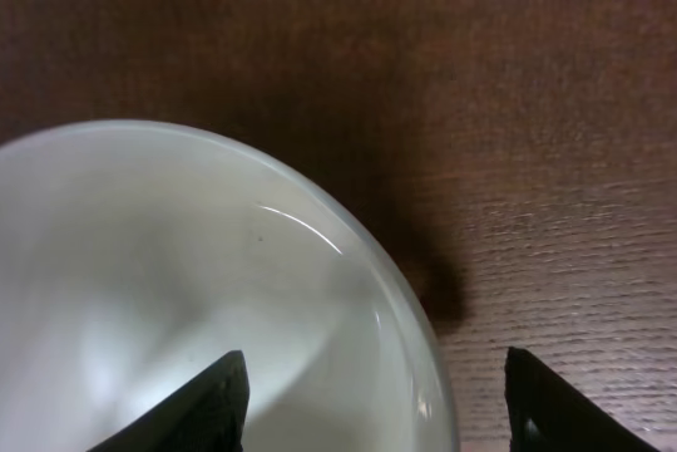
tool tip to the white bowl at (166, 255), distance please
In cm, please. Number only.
6.9
